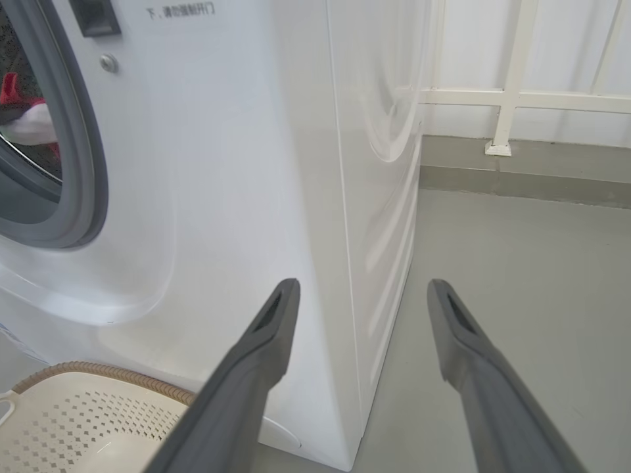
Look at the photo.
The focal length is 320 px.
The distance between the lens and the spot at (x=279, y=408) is 12 in.
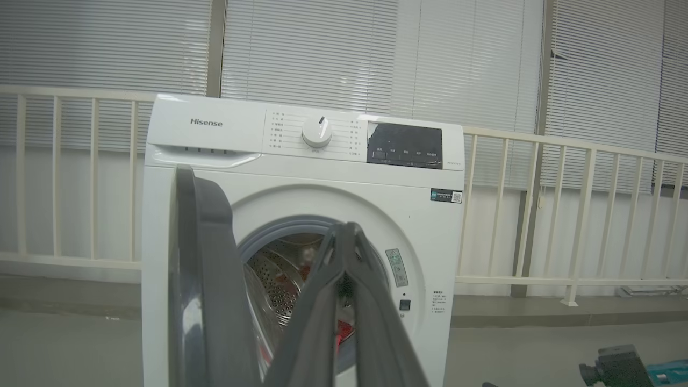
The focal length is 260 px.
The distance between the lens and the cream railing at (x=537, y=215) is 60 in.
